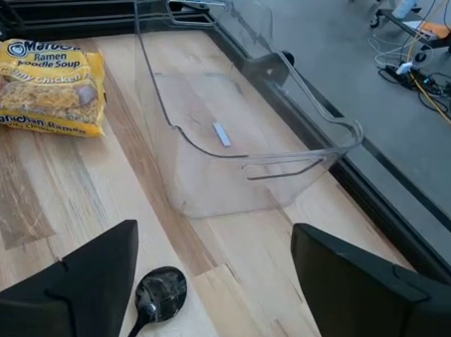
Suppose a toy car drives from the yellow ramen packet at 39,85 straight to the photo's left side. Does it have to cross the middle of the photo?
no

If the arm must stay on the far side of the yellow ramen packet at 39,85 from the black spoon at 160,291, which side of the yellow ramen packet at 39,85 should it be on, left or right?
left

